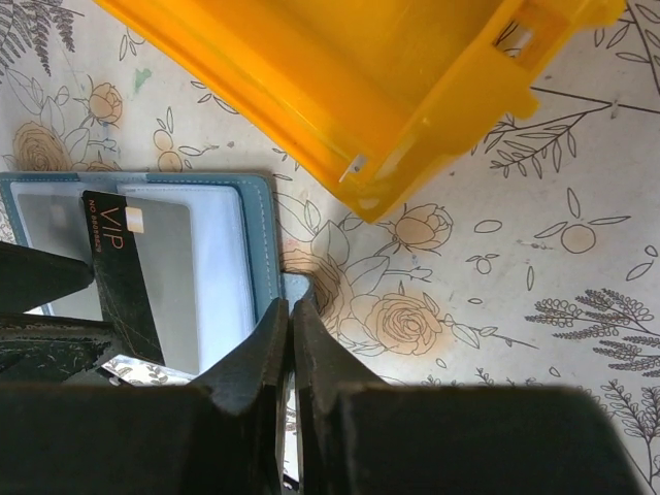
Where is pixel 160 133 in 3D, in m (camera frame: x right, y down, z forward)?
(-0.070, -0.047, 0.179)

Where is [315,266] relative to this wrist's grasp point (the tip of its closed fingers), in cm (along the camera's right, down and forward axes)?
(0.7, -1.2, 2.7)

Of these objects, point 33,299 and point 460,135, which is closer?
point 460,135

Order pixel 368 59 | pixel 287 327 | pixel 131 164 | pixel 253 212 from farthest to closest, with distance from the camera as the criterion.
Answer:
pixel 131 164 > pixel 253 212 > pixel 368 59 > pixel 287 327

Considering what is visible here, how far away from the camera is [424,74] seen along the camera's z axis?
135mm

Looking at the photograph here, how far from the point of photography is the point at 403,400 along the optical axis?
0.108ft

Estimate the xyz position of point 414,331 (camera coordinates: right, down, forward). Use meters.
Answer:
(0.031, 0.032, 0.171)

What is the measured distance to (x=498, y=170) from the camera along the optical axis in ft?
0.463

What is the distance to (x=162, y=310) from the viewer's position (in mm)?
199

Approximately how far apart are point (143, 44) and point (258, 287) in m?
0.104

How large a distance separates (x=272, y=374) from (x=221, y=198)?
9.8 cm

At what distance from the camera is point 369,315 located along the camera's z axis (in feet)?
0.576

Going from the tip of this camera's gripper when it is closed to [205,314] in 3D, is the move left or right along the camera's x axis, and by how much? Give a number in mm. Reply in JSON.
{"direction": "left", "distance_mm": 41}

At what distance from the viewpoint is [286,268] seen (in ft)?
0.594

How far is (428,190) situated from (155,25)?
97 millimetres

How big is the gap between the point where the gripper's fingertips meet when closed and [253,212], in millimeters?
41

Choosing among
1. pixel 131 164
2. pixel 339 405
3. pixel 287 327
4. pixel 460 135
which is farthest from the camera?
pixel 131 164

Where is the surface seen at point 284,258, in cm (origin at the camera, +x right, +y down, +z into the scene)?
(-1.9, 0.4, 18.0)

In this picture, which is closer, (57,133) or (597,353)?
(597,353)

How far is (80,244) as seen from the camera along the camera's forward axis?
202 mm

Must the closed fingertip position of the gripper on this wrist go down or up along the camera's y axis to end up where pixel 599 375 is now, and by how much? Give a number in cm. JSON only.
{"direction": "down", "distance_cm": 2.3}

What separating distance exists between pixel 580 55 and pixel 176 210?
14.3 centimetres

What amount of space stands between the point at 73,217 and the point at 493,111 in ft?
0.631

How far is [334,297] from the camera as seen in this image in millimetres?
178

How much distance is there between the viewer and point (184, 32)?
12.0 cm

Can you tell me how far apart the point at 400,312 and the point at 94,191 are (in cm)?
13.9

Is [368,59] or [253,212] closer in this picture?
[368,59]
